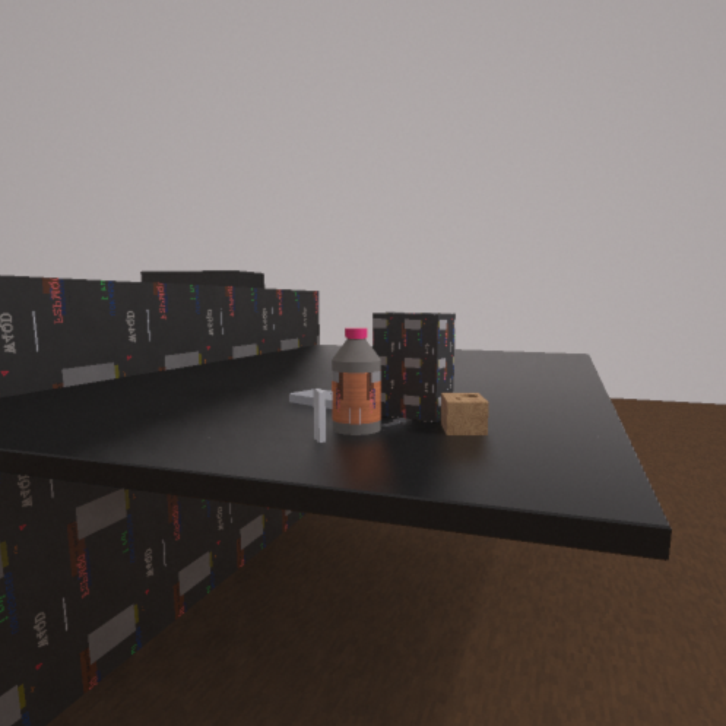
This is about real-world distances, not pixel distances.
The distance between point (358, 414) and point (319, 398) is 69 millimeters.
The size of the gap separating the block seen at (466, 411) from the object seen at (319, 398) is 163 millimeters.
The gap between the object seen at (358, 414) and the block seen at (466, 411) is 89 millimeters.
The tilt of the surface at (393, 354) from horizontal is 90°.
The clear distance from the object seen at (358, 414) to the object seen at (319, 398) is 36 millimeters.
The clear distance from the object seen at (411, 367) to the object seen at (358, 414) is 58 millimeters.
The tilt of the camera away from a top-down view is 84°.
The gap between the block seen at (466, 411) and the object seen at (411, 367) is 7 millimeters.
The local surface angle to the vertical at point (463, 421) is 0°.
